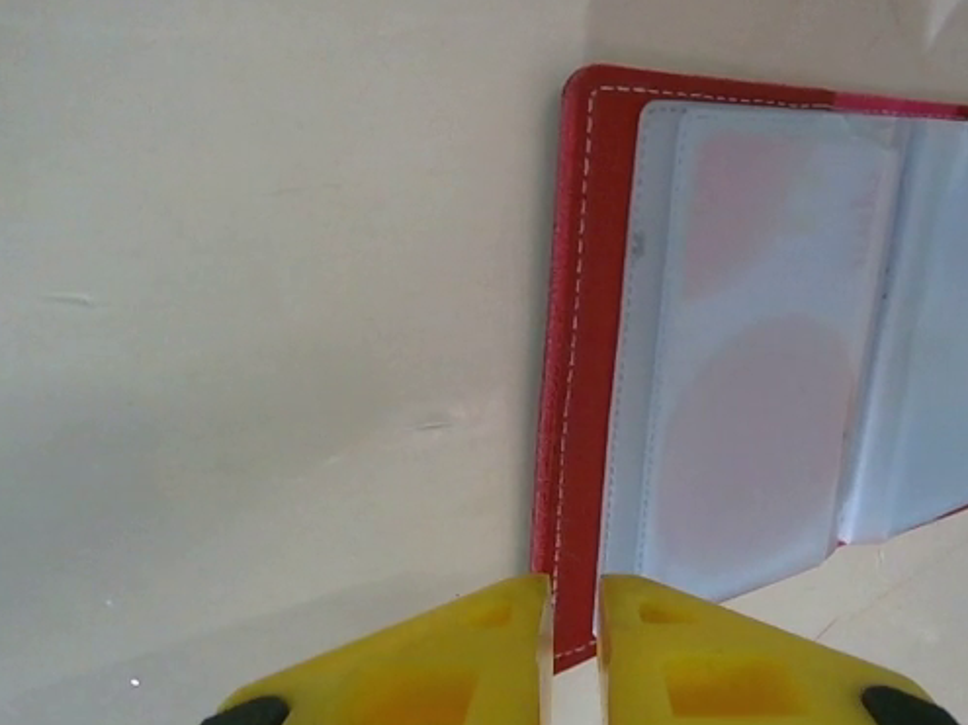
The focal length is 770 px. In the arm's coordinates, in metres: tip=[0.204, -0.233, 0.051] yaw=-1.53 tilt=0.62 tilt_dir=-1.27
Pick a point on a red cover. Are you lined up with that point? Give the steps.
Red cover: pixel (607, 94)
Spot straight below the gripper: (447, 495)
Offset right in the image ~ 0.025 m
Offset up in the image ~ 0.060 m
Image right, in the arm's axes = (cos(yaw), sin(yaw)) = (cos(-1.53), sin(-1.53)) = (0.041, -0.999)
Image up, in the arm's axes = (-sin(yaw), cos(yaw)) = (0.999, 0.041)
Move = offset right * image right + offset up * image up = 0.025 * (0.041, -0.999) + 0.060 * (0.999, 0.041) = (0.061, -0.023) m
Goal = tip + move = (0.204, -0.233) + (0.061, -0.023) = (0.265, -0.256) m
Distance to move = sqrt(0.061**2 + (-0.023)**2) = 0.065 m
Lined up (within 0.02 m)? 0.065 >= 0.02, so no
